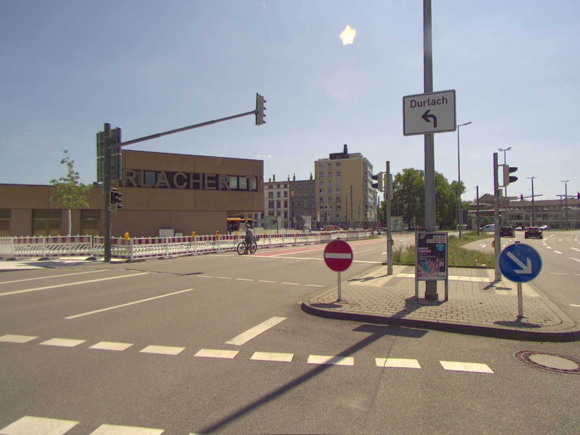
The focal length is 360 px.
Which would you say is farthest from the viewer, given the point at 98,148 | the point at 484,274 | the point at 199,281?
the point at 98,148

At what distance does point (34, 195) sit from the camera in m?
26.4

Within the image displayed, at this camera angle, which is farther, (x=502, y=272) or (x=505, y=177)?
(x=505, y=177)

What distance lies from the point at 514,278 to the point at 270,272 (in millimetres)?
6975

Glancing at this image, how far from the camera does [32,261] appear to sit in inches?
573

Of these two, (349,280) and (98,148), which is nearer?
(349,280)

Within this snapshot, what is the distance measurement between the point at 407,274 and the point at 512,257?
5112 mm

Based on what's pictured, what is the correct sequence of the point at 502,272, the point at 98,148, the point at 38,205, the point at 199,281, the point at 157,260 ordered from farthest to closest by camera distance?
the point at 38,205 > the point at 98,148 > the point at 157,260 > the point at 199,281 > the point at 502,272

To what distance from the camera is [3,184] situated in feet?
84.1

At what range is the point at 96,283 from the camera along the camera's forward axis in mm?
8770

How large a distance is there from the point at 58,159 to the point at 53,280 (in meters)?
14.7

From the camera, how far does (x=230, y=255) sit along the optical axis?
16.8m

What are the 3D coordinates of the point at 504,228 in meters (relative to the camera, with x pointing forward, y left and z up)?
(48.27, -29.38, -1.53)

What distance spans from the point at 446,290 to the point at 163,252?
1476 cm

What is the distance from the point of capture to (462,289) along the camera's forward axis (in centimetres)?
750

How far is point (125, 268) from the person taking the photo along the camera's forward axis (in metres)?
11.5

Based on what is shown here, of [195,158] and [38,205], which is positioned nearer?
[38,205]

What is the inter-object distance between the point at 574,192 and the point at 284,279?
58.0 m

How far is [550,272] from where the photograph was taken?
11334 mm

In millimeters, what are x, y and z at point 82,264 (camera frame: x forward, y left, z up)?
(13475, 7703, -1700)

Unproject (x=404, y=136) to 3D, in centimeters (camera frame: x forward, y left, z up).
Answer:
(691, -224, 151)

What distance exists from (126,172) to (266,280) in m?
24.1

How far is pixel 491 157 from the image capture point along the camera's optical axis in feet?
32.9
